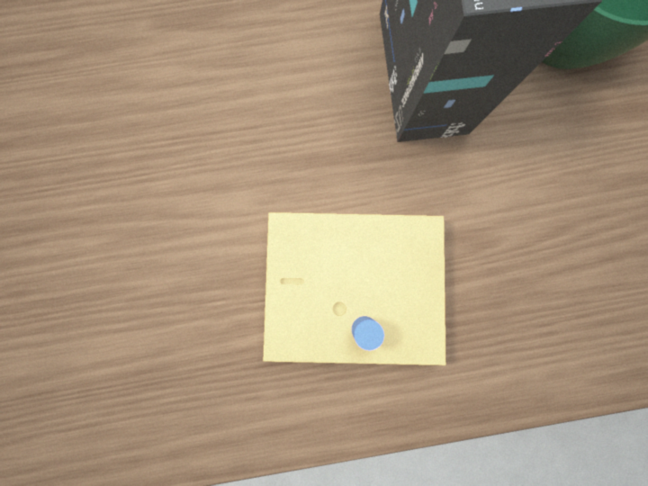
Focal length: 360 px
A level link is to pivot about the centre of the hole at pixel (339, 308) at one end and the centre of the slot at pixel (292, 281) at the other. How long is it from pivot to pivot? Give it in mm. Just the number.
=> 44
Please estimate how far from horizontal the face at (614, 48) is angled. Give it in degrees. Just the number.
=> 85
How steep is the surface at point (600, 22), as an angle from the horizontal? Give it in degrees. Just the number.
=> 90
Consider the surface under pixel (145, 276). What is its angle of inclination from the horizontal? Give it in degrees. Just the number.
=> 0
